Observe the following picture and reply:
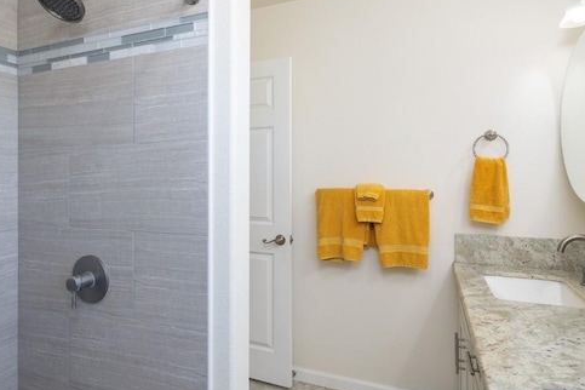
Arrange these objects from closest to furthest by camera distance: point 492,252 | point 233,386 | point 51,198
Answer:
point 233,386 < point 51,198 < point 492,252

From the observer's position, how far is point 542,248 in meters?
2.01

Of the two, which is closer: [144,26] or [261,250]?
[144,26]

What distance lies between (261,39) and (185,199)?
1.88 meters

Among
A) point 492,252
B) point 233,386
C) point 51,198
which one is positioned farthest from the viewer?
point 492,252

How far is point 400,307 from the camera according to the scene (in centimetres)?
225

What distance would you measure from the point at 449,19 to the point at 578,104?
2.62 feet

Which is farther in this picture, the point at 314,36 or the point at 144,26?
the point at 314,36

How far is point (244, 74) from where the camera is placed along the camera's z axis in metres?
1.07

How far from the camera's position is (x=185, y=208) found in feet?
3.32

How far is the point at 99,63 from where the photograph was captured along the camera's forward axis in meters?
1.13

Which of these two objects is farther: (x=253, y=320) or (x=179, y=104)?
(x=253, y=320)

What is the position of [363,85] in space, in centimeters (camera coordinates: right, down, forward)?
(43, -67, 233)

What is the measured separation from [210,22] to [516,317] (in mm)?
1290

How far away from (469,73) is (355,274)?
1.32 m

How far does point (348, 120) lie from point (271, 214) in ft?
2.50

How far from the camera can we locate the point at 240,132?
3.40 feet

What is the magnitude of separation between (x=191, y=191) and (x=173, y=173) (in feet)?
0.27

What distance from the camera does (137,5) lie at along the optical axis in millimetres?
1086

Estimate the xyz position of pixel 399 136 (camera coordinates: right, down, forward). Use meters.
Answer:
(0.62, -0.34, 2.26)

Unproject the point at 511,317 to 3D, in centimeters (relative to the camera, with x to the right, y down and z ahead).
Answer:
(69, 39, 122)

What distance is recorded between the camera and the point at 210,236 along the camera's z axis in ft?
3.26

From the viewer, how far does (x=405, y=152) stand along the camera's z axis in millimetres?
2247
